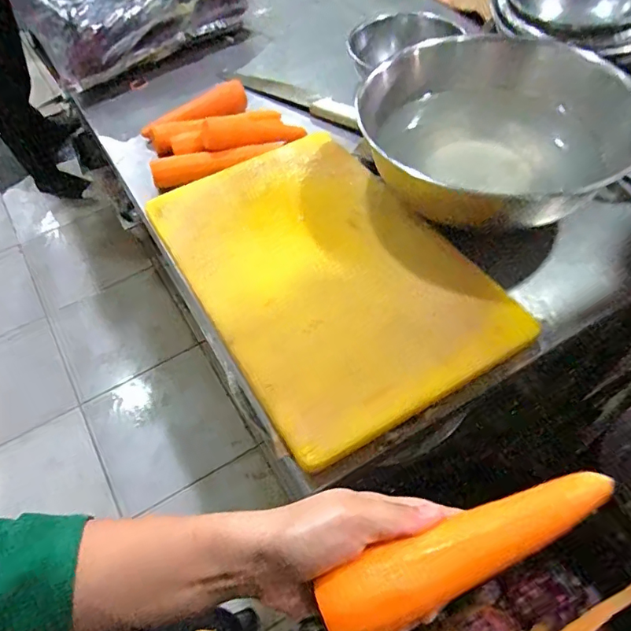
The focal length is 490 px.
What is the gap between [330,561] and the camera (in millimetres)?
271

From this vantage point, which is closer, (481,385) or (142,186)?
(481,385)

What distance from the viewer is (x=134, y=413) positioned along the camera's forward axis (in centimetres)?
155.7

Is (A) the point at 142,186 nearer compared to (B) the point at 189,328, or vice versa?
(A) the point at 142,186

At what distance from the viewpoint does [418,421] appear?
1.672ft

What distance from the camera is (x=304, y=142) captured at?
76.6 centimetres

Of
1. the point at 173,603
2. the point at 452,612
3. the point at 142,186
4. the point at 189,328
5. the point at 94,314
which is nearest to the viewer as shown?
the point at 173,603

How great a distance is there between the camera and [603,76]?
0.604m

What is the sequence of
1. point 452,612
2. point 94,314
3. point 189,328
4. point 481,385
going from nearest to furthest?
1. point 481,385
2. point 452,612
3. point 189,328
4. point 94,314

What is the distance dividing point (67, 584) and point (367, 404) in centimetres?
30.7

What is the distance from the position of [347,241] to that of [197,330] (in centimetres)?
103.0

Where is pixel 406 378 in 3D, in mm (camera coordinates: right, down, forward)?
(95, 66, 520)

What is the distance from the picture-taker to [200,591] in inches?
11.26

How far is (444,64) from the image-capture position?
697 mm

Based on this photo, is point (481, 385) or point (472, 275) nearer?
point (481, 385)

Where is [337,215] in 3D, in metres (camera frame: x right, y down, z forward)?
(0.028, -0.130, 0.655)

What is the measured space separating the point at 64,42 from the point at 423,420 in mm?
865

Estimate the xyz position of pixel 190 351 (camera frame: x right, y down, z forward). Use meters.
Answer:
(-0.408, 0.117, 1.579)

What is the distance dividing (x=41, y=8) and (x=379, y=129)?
712mm

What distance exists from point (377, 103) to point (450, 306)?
0.318 metres

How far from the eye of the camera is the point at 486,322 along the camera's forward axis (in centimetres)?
55.8

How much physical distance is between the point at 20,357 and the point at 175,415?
25.31 inches

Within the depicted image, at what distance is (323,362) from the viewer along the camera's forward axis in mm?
532
